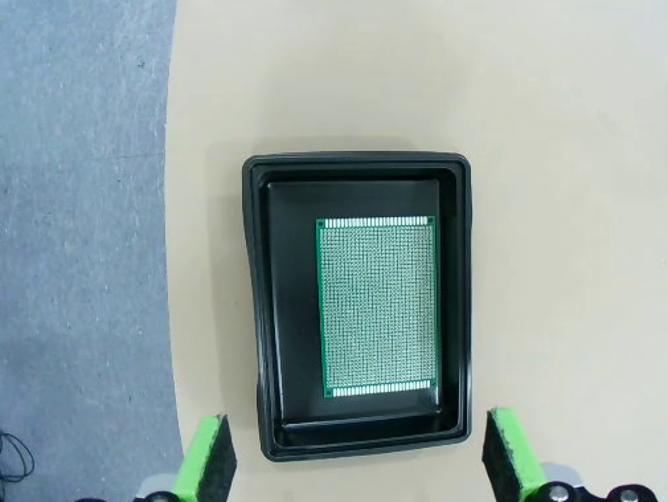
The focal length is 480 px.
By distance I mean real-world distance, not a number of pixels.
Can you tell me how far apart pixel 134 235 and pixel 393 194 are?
1003mm

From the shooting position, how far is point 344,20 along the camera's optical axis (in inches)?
12.06

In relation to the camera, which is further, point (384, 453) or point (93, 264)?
point (93, 264)

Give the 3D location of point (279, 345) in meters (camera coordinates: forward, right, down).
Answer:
(0.308, -0.036, 0.061)

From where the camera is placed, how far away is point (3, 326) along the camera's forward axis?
1113 mm

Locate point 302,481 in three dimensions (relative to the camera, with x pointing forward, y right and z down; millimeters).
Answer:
(316, -24, 165)

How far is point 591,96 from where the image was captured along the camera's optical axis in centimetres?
33.1

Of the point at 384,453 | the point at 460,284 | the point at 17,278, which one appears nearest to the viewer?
the point at 460,284

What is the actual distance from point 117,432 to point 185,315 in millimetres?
1095

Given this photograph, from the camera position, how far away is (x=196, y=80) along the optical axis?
0.973 feet

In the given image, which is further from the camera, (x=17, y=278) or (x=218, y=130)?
(x=17, y=278)

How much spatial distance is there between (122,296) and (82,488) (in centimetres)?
61.2

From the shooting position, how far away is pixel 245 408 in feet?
1.015

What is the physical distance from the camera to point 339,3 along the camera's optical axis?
305 mm

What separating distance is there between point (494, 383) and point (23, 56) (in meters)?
1.425

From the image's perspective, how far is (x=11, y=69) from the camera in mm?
1082

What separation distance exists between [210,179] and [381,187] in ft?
0.364

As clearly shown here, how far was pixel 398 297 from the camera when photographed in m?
0.315

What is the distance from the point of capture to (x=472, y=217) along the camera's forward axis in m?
0.323

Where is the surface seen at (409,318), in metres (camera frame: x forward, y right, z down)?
(0.317, 0.051, 0.045)

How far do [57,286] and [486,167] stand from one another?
46.46 inches

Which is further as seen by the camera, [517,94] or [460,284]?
[517,94]

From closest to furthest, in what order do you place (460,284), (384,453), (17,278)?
(460,284), (384,453), (17,278)
